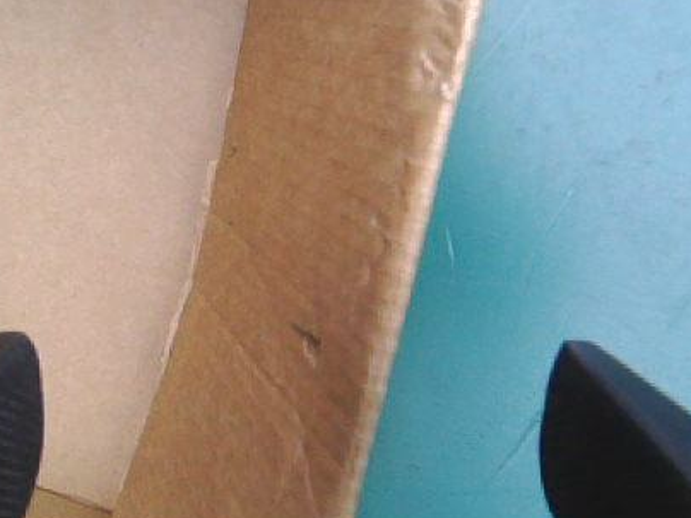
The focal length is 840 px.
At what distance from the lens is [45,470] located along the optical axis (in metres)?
0.266

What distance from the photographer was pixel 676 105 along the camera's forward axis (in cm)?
22.7

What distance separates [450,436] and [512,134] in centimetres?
8.8

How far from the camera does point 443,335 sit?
24.6cm

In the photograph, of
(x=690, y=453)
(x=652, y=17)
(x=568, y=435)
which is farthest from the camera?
(x=652, y=17)

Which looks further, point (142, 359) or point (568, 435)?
point (142, 359)

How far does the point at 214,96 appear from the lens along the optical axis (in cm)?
23.9

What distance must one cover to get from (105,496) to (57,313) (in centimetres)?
5.8

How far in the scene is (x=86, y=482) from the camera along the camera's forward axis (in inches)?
10.43

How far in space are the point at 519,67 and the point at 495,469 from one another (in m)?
0.113

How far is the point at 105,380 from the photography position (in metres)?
0.259

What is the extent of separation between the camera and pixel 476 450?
0.252 m

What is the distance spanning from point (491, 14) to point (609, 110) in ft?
0.133

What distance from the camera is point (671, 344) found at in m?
0.240

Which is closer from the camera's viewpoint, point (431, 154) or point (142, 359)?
point (431, 154)

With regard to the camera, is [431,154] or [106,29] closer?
[431,154]

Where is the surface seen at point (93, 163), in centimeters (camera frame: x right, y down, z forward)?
(-7.6, -2.8, 24.7)

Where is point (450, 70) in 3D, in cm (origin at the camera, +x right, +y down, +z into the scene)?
(1.6, -2.8, 12.5)

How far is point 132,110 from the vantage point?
0.243 m

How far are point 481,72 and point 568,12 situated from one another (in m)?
0.027

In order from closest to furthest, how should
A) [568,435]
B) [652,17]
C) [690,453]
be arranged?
1. [690,453]
2. [568,435]
3. [652,17]

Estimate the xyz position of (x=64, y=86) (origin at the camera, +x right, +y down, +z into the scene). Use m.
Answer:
(-0.084, -0.051, 0.244)

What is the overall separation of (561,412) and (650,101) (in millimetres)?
135
